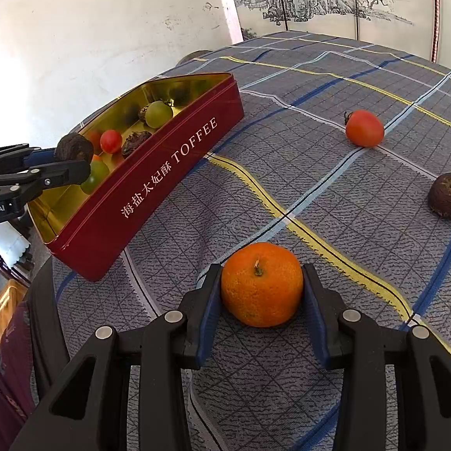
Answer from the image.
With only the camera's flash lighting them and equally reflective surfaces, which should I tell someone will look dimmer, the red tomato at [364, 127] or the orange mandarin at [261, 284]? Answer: The red tomato.
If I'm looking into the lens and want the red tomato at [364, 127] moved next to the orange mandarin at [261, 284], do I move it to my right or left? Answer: Right.
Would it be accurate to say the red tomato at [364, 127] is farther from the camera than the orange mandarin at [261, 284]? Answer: Yes.
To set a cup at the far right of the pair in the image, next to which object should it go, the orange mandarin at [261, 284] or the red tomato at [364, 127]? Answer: The red tomato.
